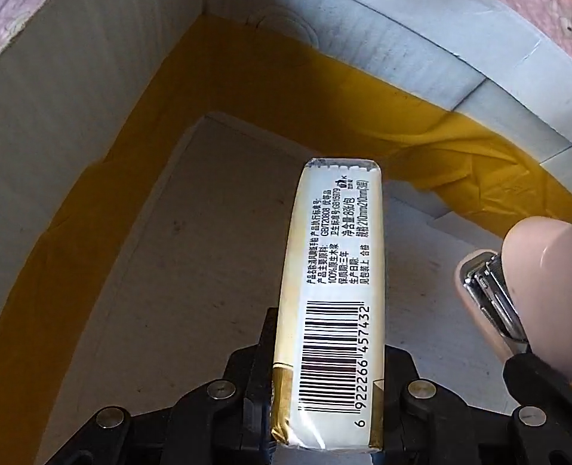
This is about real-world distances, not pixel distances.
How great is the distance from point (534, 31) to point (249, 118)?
0.389 ft

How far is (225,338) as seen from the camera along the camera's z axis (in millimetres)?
151

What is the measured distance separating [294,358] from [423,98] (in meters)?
0.086

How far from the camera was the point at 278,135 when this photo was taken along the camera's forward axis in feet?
0.526

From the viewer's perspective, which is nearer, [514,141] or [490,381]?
[514,141]

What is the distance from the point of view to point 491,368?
170 millimetres

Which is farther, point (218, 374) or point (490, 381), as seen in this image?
point (490, 381)

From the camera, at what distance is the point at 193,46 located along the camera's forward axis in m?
0.110

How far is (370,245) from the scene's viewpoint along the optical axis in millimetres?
85

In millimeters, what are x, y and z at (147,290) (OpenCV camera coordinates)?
(-60, 25, 149)

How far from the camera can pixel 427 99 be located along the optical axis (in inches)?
4.11

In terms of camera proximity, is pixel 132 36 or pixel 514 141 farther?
pixel 514 141

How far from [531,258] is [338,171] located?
0.059 meters

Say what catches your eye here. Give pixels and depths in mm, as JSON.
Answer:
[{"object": "box", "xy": [42, 79], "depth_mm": 52}]

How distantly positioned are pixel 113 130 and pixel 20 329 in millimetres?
59

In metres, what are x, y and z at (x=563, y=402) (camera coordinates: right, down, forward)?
(0.075, 0.048, 0.072)

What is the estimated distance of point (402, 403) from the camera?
0.073 metres

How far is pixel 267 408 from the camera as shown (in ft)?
0.240
